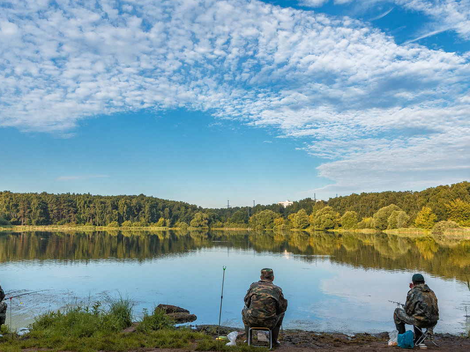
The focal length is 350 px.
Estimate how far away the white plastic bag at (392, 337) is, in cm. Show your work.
Edges: (393, 330), (392, 346)
True span ≈ 35.5 cm
Span in pixels = √((393 - 392)² + (346 - 330)²) = 16 px
Distance = focal length × true span / span in pixels = 350 × 35.5 / 16 = 776.6 cm
